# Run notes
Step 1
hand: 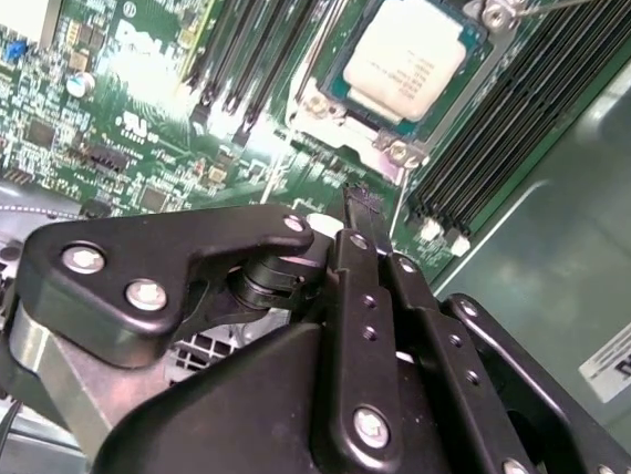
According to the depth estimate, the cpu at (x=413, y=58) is 187 mm from the camera.
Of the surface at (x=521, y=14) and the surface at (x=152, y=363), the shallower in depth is the surface at (x=152, y=363).
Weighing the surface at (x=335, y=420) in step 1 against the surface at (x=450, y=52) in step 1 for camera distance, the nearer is the surface at (x=335, y=420) in step 1.
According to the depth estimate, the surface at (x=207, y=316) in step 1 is 105 mm from the camera.
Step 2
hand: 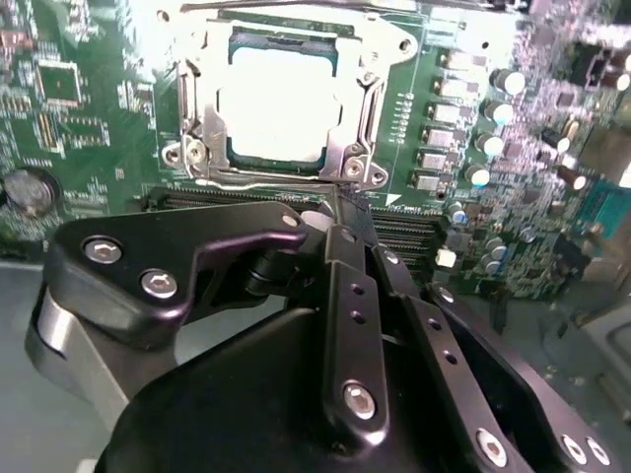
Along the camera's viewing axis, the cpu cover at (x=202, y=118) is 161 mm out.
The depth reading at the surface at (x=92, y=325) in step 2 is 71 mm.
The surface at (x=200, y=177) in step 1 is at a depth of 223 mm.
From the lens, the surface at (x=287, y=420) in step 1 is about 68 mm away.
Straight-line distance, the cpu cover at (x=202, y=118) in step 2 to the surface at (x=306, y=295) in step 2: 94 mm.
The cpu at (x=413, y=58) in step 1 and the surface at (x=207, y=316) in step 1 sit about 143 mm from each other.
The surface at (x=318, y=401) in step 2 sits 64 mm from the camera.
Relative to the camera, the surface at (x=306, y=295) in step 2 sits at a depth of 110 mm.
